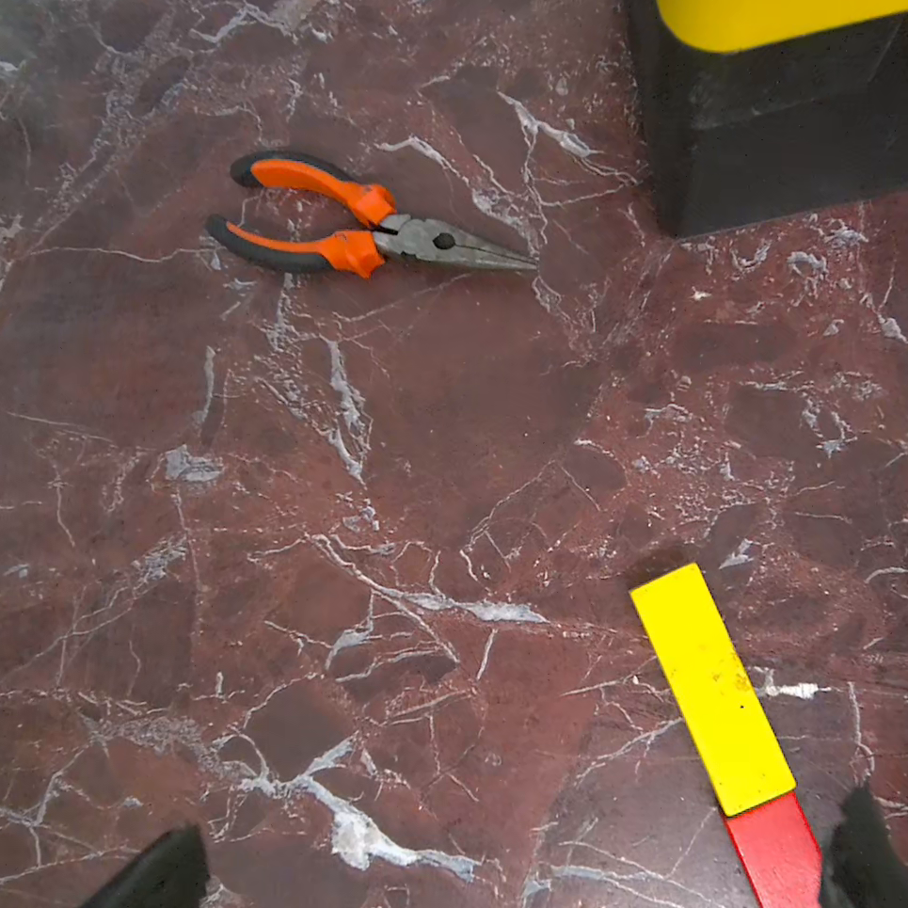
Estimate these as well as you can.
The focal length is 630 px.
Range to the red block located at (770, 833) (mm)? Don't use digits. Answer: two hundred forty-six millimetres
Along the gripper's pointing direction, would the yellow bar located at (726, 719) lie beyond a 90 millimetres advance? Answer: yes
Does the end effector need a leftward or rightward shift to align with the yellow bar located at (726, 719)? Answer: right
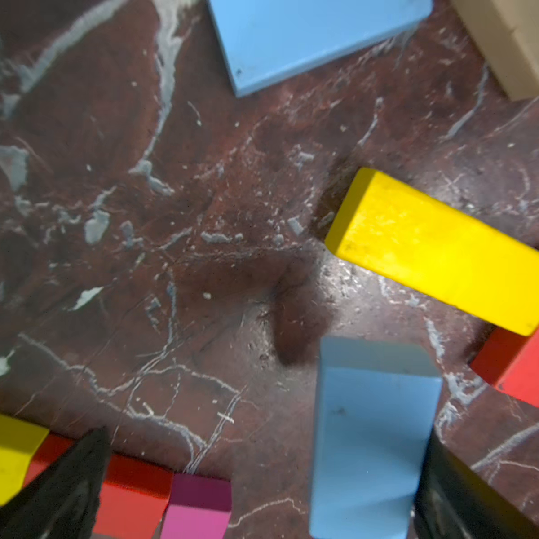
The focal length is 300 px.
Range to the red block located at (523, 365) (mm)? Don't use digits. Answer: one hundred twenty-seven millimetres
Along the gripper's pointing direction, would the yellow bar located at (397, 232) lie beyond a 62 millimetres advance? Answer: no
Does the end effector need a leftward or rightward shift to align with the yellow bar located at (397, 232)? Answer: right
